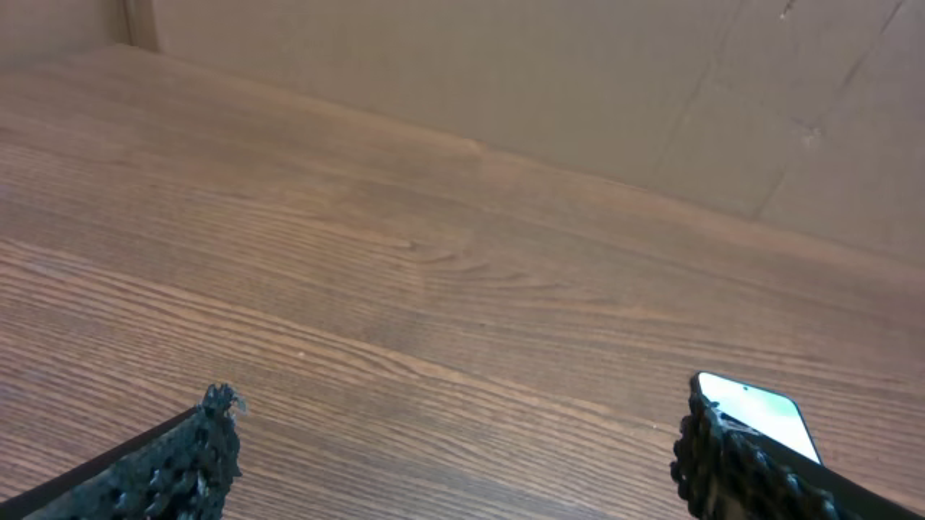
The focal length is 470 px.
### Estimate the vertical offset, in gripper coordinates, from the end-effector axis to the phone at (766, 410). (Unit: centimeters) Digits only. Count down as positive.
+16.7

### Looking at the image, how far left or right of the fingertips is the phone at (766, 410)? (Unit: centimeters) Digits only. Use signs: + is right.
+21.4

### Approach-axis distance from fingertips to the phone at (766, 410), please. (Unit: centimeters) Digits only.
17.7

